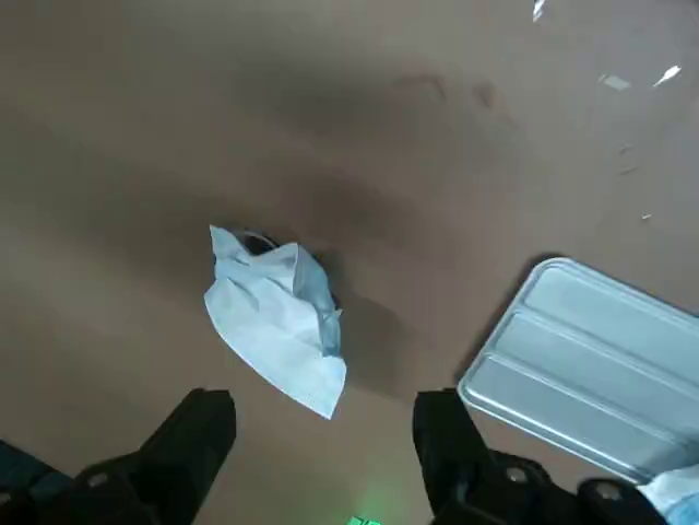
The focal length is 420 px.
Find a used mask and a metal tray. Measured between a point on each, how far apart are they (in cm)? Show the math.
Used mask: at (279, 317), depth ≈ 33.8 cm
Metal tray: at (590, 366), depth ≈ 32.4 cm
Gap in the image plane ≈ 24.5 cm
Depth gap = 33.8 - 32.4 = 1.4 cm
Distance = √(gap in the image plane² + depth gap²) = √(24.5² + 1.4²) = 24.5 cm
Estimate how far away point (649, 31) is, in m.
0.236
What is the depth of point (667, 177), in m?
0.262
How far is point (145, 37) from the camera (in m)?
0.318
